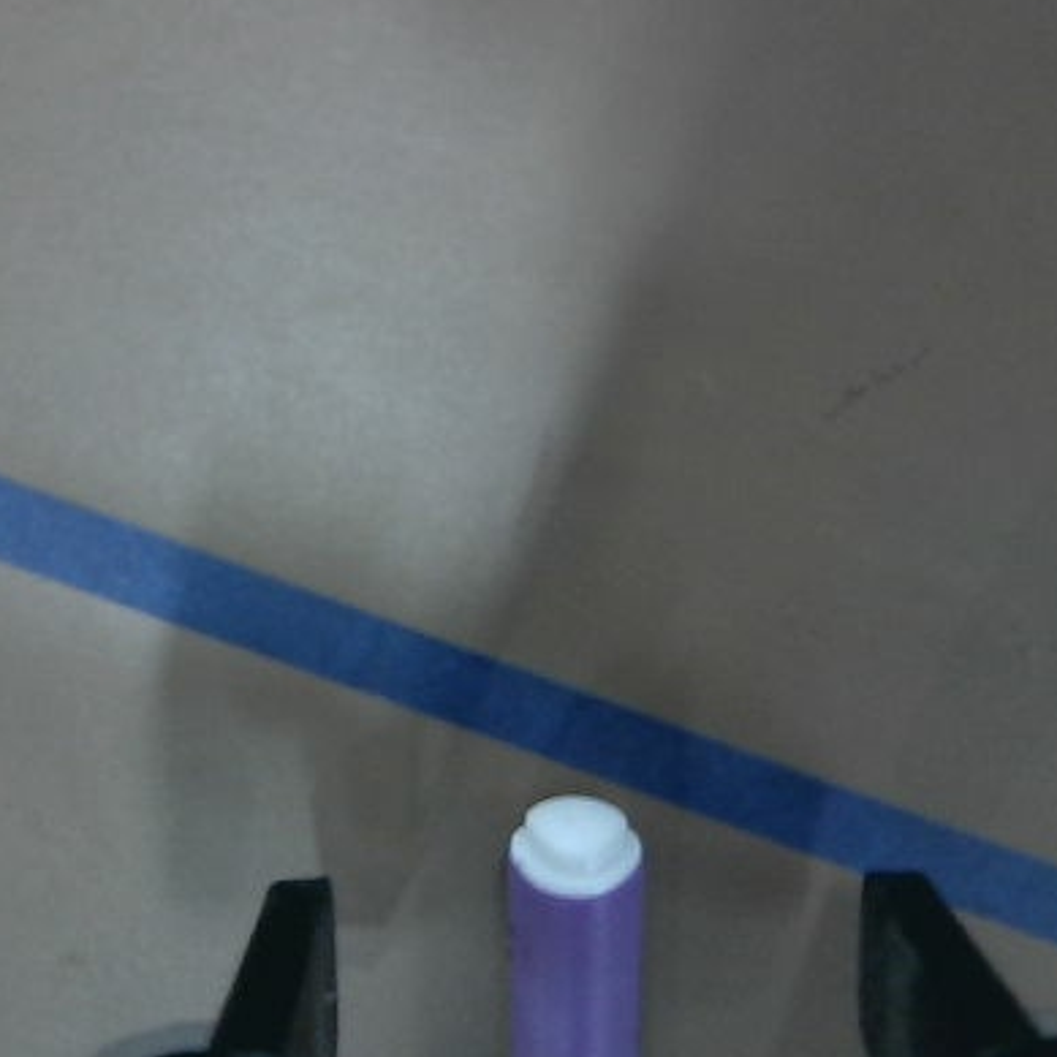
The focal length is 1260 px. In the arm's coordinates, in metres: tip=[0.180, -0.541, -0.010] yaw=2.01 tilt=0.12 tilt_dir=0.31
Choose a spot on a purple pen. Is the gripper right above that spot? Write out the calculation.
Purple pen: pixel (577, 879)
Spot straight below the gripper: (594, 935)
Gap right in the image ≈ -0.003 m
Gap up in the image ≈ 0.015 m
Image right, in the arm's axes = (cos(yaw), sin(yaw)) = (cos(2.01), sin(2.01)) = (-0.425, 0.905)
Image up, in the arm's axes = (-sin(yaw), cos(yaw)) = (-0.905, -0.425)
Move = gap right × image right + gap up × image up = -0.003 × (-0.425, 0.905) + 0.015 × (-0.905, -0.425) = (-0.012, -0.009) m
Target = tip + move = (0.180, -0.541) + (-0.012, -0.009) = (0.168, -0.550) m
Length of the move = √((-0.012)² + (-0.009)²) = 0.015 m
Lined up (within 0.02 m)? 0.015 < 0.02, so yes
